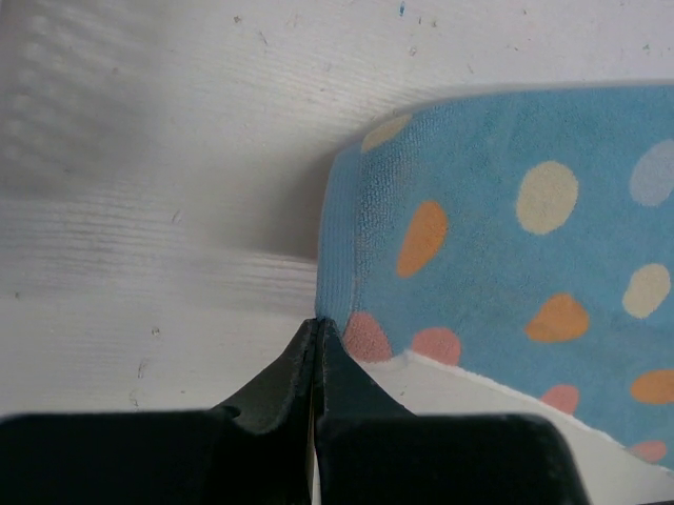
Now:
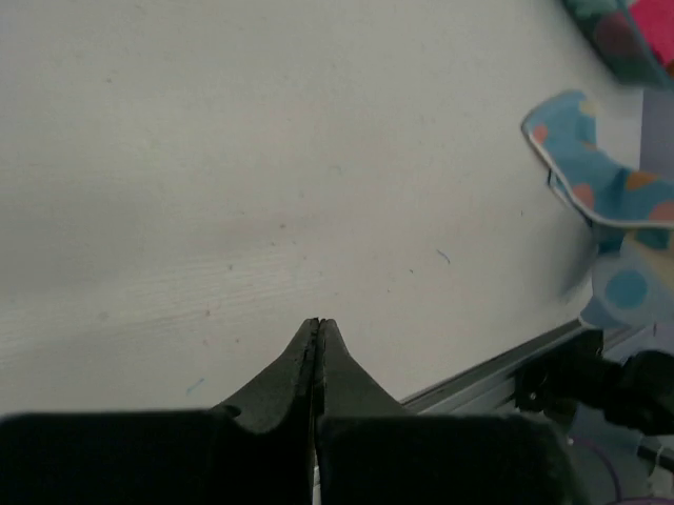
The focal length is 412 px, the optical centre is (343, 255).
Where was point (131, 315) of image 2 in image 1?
hidden
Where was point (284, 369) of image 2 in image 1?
on the gripper
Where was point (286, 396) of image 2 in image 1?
on the gripper
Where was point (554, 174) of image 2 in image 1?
out of view
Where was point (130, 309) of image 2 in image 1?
hidden
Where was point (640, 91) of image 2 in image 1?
out of view
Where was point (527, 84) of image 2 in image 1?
out of view
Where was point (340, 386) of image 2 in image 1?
on the gripper
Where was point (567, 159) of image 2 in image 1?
out of view
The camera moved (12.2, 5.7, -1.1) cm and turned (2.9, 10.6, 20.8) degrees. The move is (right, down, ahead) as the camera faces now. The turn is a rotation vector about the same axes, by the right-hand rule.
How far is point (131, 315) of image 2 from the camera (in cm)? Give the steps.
Match in image 1: hidden, so can't triangulate
Depth ≈ 26.1 cm
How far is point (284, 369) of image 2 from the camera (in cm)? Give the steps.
Match in image 1: it moves with the camera, so can't triangulate
Depth ≈ 9.6 cm
